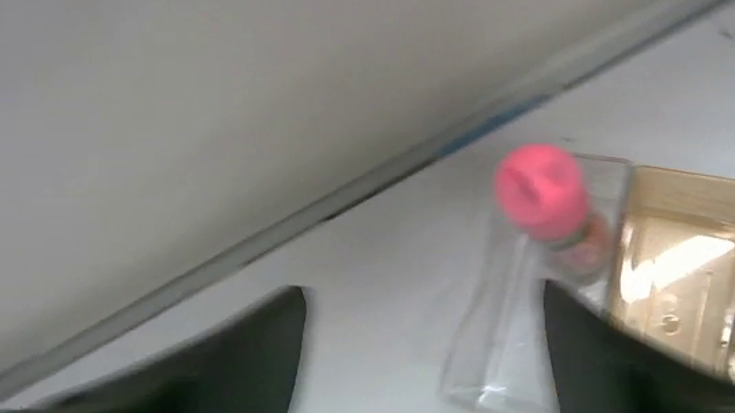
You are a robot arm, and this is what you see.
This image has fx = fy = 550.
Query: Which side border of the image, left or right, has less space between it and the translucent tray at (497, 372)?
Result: right
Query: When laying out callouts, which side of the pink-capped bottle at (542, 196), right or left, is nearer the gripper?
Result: left
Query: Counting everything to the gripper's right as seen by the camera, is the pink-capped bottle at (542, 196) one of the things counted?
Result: yes
